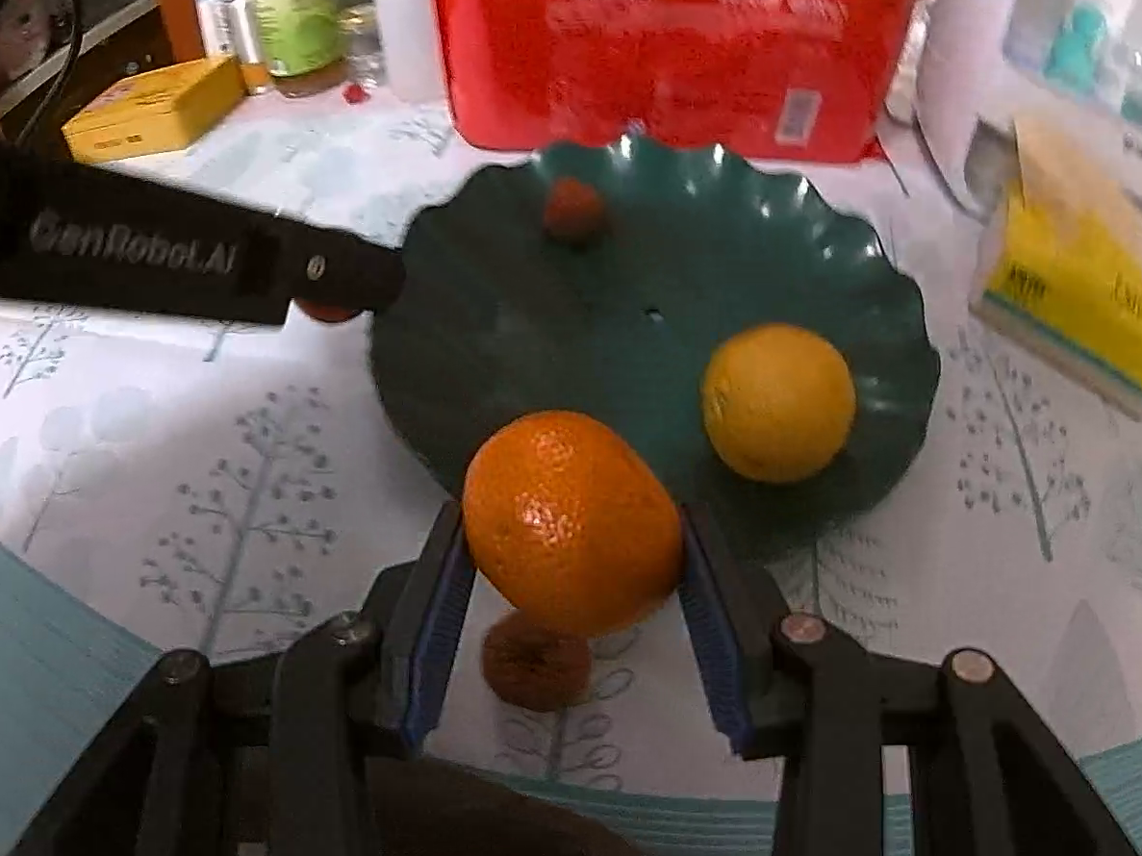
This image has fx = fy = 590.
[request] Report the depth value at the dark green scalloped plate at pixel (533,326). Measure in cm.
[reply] Approx. 25.1 cm.
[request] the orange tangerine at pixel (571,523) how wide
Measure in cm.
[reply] Approx. 4.3 cm.
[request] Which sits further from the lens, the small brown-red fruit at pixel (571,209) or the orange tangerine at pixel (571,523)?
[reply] The small brown-red fruit.
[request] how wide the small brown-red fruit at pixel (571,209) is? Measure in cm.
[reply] Approx. 3.0 cm.
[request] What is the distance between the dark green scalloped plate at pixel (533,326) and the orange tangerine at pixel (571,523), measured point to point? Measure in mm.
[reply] Approx. 165 mm.
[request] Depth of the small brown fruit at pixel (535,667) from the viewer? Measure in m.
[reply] Approx. 0.144 m.
